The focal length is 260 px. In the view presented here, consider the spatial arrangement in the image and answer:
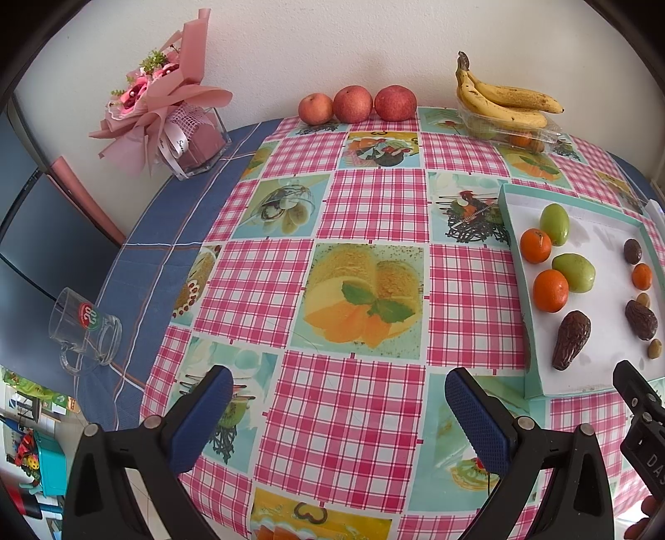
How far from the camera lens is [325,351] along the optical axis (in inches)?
8.48

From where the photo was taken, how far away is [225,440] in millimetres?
186

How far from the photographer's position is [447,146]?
0.31 meters

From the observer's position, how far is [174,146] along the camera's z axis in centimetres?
31.4

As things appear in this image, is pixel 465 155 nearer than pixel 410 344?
No

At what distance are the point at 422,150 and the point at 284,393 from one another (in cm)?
35.6

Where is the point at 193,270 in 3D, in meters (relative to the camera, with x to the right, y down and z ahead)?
(-0.189, -0.030, 0.300)

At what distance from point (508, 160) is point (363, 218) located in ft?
0.82

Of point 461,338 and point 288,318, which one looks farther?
point 288,318

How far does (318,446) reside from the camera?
17.4cm

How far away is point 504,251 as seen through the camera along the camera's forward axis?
222 millimetres

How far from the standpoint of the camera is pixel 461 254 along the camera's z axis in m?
0.23

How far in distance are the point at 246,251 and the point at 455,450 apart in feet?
0.97

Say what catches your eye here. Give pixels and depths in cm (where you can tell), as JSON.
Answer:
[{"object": "tipped glass mug", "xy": [85, 328]}, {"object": "pink bouquet", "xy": [166, 104], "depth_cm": 24.8}]

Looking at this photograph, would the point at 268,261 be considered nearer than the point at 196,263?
Yes

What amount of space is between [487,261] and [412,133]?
26.4cm

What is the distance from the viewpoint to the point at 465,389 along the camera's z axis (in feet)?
0.27

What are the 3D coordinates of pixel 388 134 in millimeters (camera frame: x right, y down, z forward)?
(84, -259, 354)
